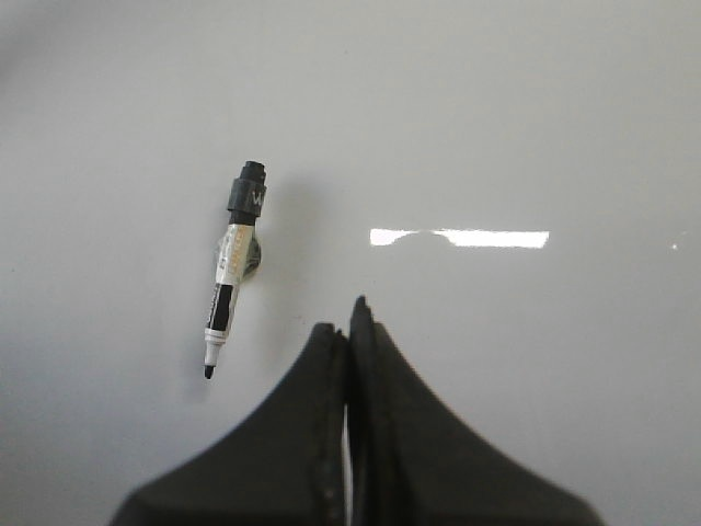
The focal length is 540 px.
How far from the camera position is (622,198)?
371 mm

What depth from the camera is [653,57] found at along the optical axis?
382mm

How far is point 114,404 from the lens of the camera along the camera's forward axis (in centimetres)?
35.1

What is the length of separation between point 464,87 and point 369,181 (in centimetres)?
9.5

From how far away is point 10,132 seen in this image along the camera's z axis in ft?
1.200

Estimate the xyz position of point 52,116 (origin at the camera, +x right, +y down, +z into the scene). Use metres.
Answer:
(-0.203, -0.083, 0.368)

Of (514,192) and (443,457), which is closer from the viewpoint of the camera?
(443,457)

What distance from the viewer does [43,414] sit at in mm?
348

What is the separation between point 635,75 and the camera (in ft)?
1.250

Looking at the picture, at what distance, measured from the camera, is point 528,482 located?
6.4cm

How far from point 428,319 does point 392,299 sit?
0.028 m

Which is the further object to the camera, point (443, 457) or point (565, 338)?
point (565, 338)

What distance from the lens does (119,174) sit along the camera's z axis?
36.5 cm

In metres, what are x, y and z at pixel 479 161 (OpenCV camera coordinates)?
(0.089, -0.053, 0.373)

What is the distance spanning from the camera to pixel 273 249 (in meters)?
0.364

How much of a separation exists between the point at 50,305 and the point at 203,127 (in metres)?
0.154

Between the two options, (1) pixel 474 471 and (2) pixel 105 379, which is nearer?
(1) pixel 474 471

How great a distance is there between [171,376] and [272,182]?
14.4 cm

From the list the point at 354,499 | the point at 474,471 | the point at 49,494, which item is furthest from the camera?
the point at 49,494

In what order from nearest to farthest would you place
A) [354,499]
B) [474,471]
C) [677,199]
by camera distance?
1. [474,471]
2. [354,499]
3. [677,199]

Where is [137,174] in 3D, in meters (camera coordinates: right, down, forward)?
(-0.145, -0.043, 0.366)

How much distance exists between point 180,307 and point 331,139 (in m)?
0.152

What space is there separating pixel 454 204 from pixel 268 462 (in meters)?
0.318
